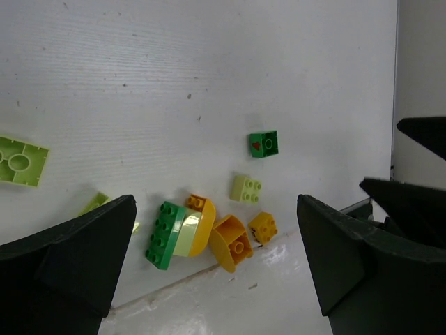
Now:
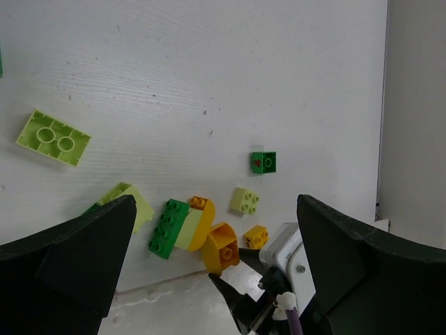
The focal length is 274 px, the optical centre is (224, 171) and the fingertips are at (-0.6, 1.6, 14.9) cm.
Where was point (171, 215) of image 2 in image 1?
[166, 221]
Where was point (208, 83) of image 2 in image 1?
[189, 60]
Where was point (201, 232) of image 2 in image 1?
[202, 233]
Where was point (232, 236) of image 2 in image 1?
[240, 228]
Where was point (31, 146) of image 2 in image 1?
out of view
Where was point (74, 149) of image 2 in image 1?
[32, 166]
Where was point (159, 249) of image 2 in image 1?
[157, 260]
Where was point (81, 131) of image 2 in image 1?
[36, 145]
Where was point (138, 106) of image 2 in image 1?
[107, 101]
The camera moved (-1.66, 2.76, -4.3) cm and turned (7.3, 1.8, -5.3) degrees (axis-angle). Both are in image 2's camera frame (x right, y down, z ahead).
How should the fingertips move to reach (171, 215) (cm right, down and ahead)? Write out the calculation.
Match in image 1: (166, 221)
Lens distortion: small
With the camera's turn undone = (166, 221) rotated by (-7.3, -1.8, 5.3) degrees = (149, 252)
Parallax in y = 252 - 215 = 37 px
Pixels from centre = 252 - 171 = 81 px
Depth = (focal length × move down - pixels from centre × move ahead) / parallax = (274 × 2.76 - 81 × (-4.3)) / 37 = (756.24 - (-348.3)) / 37 = 1104.54 / 37 = 29.9 cm
Right of the camera ≈ -5.9 cm
Down from the camera ≈ 4.7 cm
Offset = (right, down, depth) - fingertips = (-5.9, 4.7, 29.9) - (-0.6, 1.6, 14.9) = (-5.3, 3.1, 15.0) cm
If I closed now, would that point be between the fingertips? no
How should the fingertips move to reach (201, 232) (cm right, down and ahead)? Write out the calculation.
Match in image 1: (202, 233)
Lens distortion: small
With the camera's turn undone = (202, 233) rotated by (-7.3, -1.8, 5.3) degrees = (185, 268)
Parallax in y = 268 - 232 = 36 px
Pixels from centre = 268 - 171 = 97 px
Depth = (focal length × move down - pixels from centre × move ahead) / parallax = (274 × 2.76 - 97 × (-4.3)) / 36 = (756.24 - (-417.1)) / 36 = 1173.34 / 36 = 32.6 cm
Right of the camera = (x - centre x) × depth / focal length = (201 - 224) × 32.6 / 274 = -2.7 cm
Down from the camera = (y - centre y) × depth / focal length = (232 - 171) × 32.6 / 274 = 7.3 cm
Offset = (right, down, depth) - fingertips = (-2.7, 7.3, 32.6) - (-0.6, 1.6, 14.9) = (-2.1, 5.7, 17.7) cm
If I closed now, would that point be between the fingertips? no
